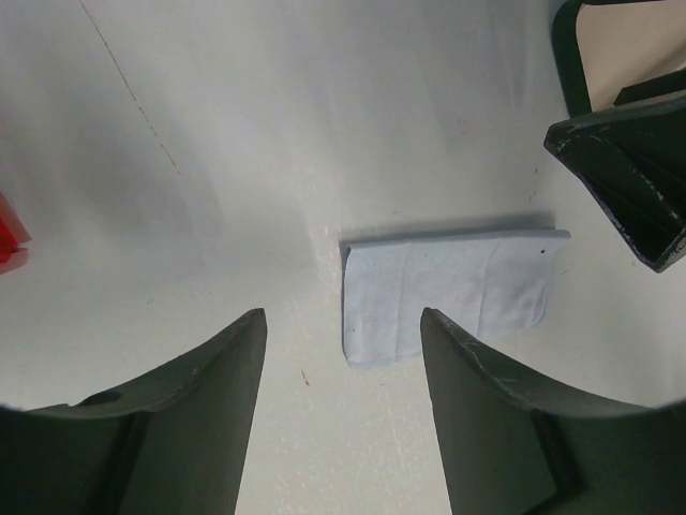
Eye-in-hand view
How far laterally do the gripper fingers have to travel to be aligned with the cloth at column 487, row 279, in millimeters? Right 80 mm
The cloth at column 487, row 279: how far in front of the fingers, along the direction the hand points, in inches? 2.3 in
